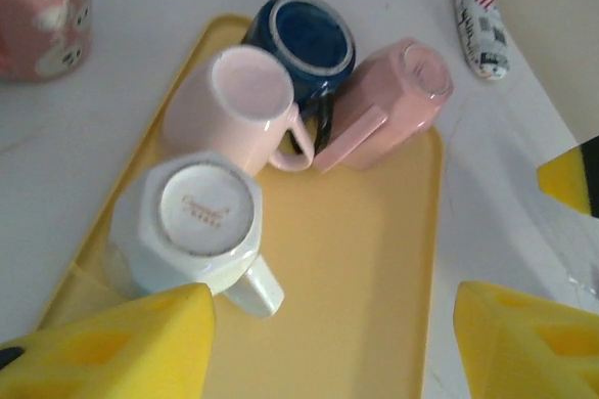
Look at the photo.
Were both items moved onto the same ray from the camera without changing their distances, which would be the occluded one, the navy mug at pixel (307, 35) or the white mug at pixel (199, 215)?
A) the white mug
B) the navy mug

B

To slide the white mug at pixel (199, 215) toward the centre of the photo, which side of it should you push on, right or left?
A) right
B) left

B

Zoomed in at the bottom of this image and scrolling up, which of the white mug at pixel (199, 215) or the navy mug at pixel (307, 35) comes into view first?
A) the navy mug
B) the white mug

B

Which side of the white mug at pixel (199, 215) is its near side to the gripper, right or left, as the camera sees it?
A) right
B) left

A

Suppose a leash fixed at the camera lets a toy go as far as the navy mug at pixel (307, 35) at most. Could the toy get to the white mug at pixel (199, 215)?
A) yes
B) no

A

